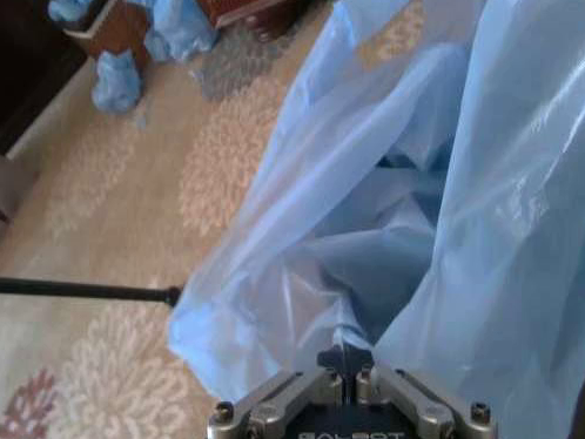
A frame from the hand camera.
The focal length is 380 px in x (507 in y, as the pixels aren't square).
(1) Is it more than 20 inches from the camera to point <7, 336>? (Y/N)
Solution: Y
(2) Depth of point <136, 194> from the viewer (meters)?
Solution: Around 1.041 meters.
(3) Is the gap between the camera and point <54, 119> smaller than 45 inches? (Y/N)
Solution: N
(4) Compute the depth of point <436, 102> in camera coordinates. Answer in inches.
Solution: Somewhere near 10.3 inches.
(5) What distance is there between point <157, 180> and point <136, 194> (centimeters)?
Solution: 7.2 centimeters
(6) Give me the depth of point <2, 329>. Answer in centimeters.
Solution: It's roughly 111.4 centimeters from the lens.
